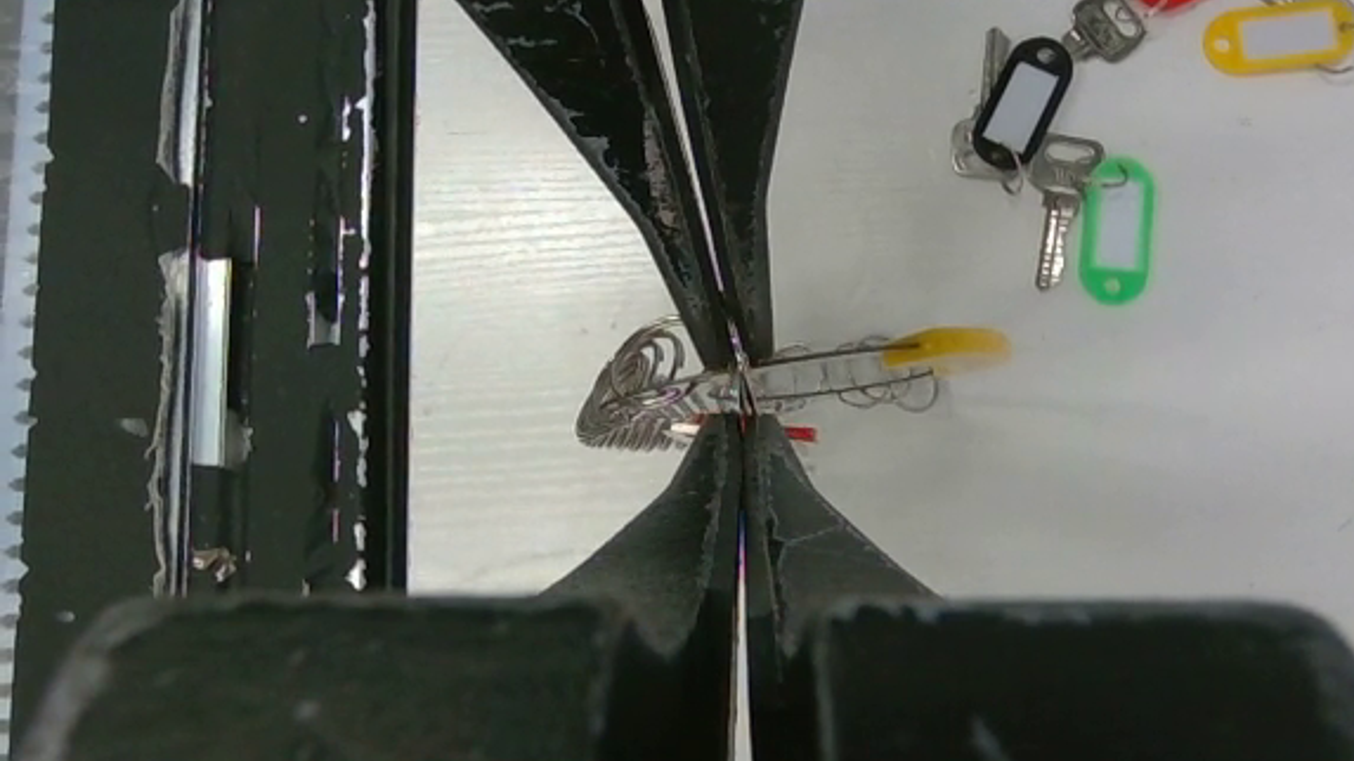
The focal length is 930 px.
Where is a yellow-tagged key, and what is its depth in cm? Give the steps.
Pixel: (1305, 34)
Opposite edges: (1275, 6), (1285, 69)
Span in pixels = sqrt((1285 - 1275)^2 + (69 - 6)^2) = 64 px
True span: about 2.2 cm
Distance = focal length * true span / span in pixels = 930 * 2.2 / 64 = 32.0 cm
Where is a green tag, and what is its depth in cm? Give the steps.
Pixel: (1121, 192)
Opposite edges: (1113, 304), (1122, 160)
Span in pixels = sqrt((1122 - 1113)^2 + (304 - 160)^2) = 144 px
True span: about 4.8 cm
Distance = focal length * true span / span in pixels = 930 * 4.8 / 144 = 31.0 cm
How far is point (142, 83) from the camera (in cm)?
31.6
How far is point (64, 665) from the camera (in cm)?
29.0
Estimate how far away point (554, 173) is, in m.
0.312
